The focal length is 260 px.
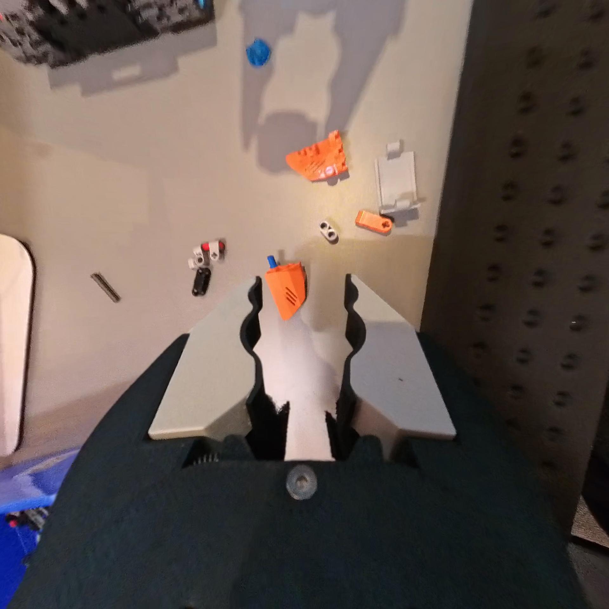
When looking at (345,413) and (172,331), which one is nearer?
(345,413)

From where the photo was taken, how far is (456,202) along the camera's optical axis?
148mm

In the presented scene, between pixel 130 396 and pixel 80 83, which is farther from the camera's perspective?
pixel 80 83

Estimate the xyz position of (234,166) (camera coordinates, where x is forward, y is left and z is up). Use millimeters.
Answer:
(190, 52, 103)

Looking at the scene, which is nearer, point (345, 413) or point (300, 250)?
point (345, 413)

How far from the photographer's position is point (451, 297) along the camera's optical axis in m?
0.152

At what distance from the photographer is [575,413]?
141mm

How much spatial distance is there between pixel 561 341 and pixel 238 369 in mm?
171

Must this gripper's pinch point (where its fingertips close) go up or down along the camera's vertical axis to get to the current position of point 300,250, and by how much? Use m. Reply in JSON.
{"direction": "up", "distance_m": 0.024}

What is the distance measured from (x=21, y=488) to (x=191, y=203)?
0.695ft

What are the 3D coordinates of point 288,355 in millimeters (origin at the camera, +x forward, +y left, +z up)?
(195, 12, -39)

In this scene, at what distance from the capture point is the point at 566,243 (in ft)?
0.443

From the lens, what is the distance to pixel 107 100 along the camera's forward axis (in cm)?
20.6

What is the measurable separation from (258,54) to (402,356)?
8.53 inches

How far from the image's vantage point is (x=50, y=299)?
0.237 m

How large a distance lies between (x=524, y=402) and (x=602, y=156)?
0.133 meters

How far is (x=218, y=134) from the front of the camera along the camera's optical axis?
7.50 inches

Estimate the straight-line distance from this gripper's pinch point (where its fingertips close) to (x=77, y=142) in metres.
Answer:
0.236

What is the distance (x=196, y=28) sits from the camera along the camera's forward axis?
0.612 feet

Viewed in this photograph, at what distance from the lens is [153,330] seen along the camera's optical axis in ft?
0.713

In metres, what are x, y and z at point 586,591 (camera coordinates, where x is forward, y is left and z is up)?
(0.271, -0.299, -0.304)

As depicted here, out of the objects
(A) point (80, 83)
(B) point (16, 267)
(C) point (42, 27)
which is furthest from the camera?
(B) point (16, 267)

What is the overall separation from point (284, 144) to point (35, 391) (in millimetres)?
328

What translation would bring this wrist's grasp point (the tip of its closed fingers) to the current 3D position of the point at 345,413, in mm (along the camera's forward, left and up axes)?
(-75, -12, -48)

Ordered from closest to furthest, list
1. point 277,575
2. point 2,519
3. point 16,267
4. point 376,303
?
1. point 277,575
2. point 376,303
3. point 16,267
4. point 2,519

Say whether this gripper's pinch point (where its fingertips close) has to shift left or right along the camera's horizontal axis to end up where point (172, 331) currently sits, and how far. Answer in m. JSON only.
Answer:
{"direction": "left", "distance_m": 0.111}

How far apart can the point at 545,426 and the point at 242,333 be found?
0.177 metres
